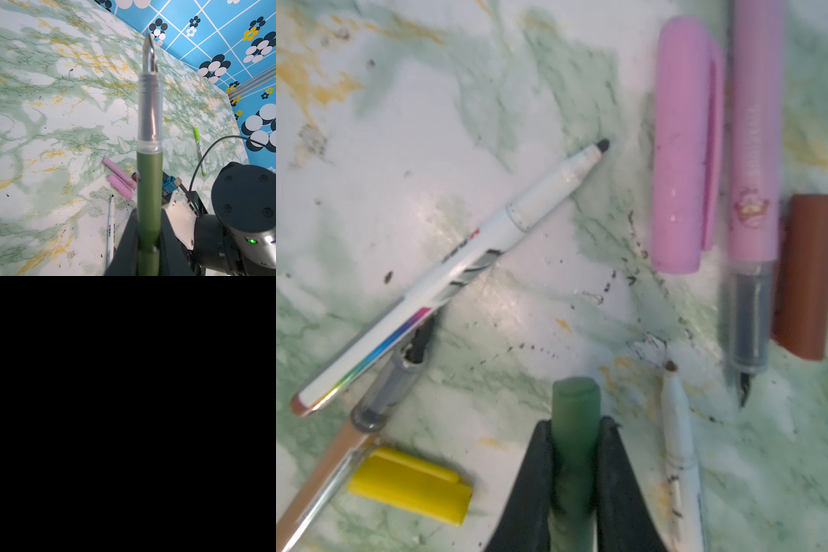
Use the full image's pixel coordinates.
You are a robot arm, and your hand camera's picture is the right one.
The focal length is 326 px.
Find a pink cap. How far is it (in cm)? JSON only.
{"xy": [688, 143], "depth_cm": 8.1}
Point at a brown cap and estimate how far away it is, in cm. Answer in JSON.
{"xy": [807, 276], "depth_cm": 8.6}
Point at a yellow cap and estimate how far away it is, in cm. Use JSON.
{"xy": [412, 484], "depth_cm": 11.4}
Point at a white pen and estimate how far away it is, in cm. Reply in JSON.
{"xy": [478, 265], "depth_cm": 9.5}
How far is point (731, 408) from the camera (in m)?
0.106
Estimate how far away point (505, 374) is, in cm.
11.1
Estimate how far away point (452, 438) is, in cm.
11.8
